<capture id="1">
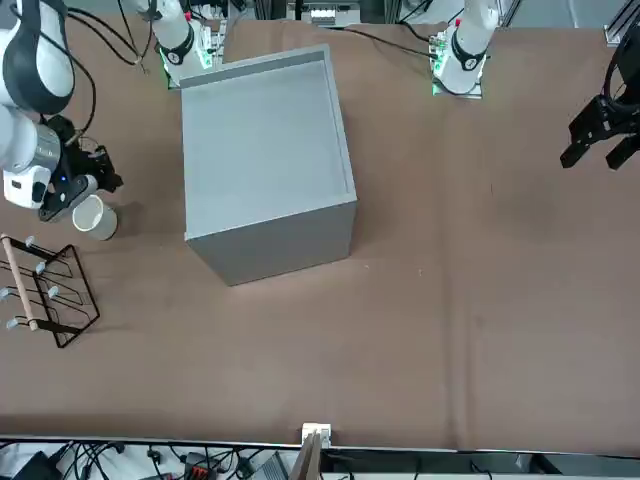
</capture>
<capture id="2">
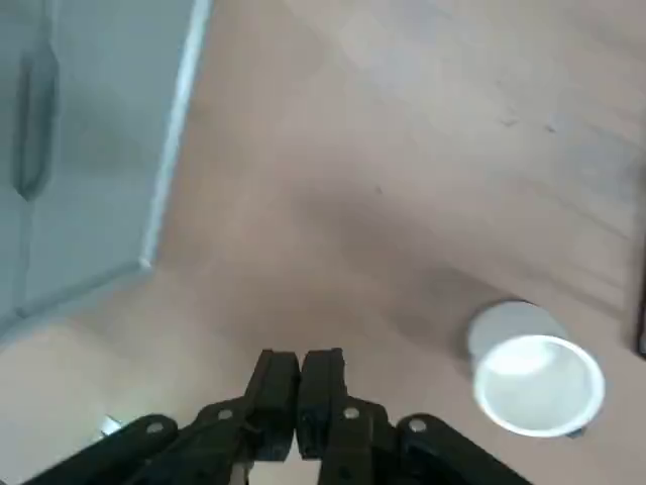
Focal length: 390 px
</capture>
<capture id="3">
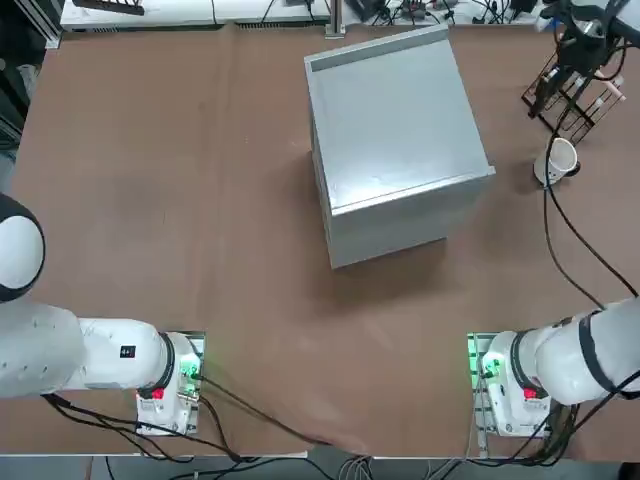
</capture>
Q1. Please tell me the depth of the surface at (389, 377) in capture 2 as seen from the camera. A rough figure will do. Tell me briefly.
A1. It's 442 millimeters away.

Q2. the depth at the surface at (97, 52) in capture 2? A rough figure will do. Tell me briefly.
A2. 283 millimeters, roughly.

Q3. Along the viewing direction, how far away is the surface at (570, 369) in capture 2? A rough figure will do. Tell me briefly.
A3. It's 339 millimeters away.

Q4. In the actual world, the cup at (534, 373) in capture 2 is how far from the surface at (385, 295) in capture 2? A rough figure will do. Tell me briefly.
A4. About 163 millimeters apart.

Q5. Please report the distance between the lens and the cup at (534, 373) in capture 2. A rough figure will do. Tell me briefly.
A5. It's about 380 millimeters away.

